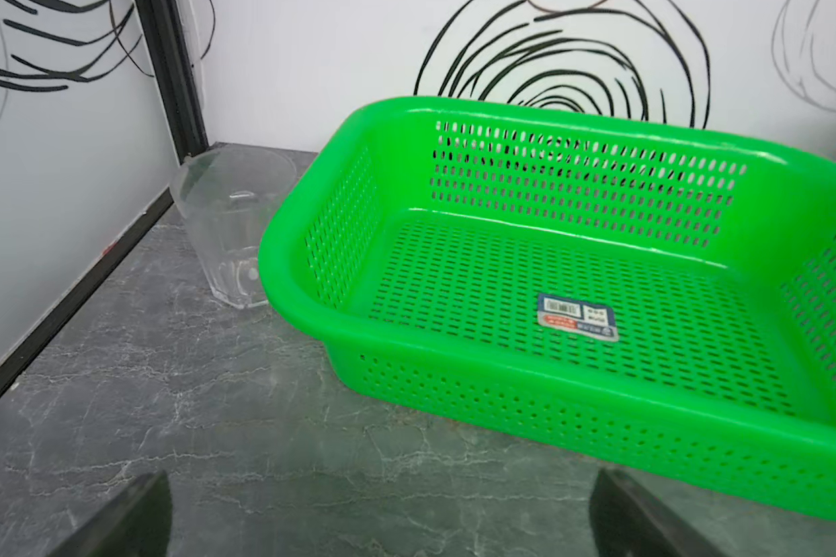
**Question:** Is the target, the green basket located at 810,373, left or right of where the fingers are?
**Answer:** Right.

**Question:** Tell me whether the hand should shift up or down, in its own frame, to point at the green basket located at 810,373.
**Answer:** Down.

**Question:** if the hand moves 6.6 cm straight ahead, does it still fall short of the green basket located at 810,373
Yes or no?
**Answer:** Yes.

